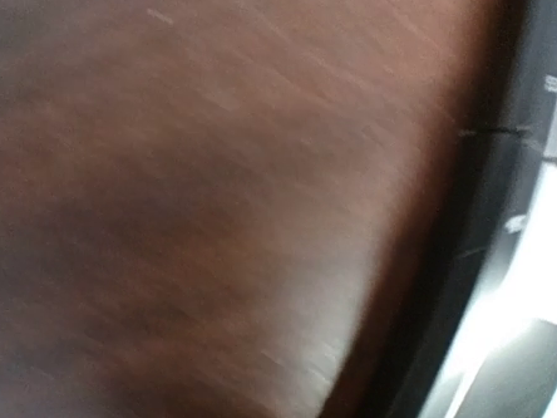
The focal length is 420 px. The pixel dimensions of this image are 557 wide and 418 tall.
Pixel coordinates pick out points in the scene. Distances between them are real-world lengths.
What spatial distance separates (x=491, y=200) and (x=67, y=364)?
0.100 m

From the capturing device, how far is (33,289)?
7.7cm

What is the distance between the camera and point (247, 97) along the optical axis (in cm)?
8.3

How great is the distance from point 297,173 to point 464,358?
5.6cm

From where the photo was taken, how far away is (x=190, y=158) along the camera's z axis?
8.2 centimetres

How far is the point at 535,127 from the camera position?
3.37 inches

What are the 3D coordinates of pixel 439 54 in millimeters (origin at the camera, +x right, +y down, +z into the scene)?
(37, -37, 91)

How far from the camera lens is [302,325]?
0.290ft

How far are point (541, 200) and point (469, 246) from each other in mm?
25

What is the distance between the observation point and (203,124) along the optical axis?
0.082 m

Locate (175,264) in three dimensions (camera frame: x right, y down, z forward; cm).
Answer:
(-2.1, 1.1, 8.3)

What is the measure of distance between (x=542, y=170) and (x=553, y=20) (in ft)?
0.132

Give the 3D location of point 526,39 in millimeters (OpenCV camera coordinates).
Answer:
(61, -44, 88)

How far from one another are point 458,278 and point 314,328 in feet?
0.111

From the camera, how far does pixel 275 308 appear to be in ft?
0.286

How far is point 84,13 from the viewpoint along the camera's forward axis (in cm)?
7.6

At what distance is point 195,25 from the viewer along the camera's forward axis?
0.081m

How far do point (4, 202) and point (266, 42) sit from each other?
6.4 cm
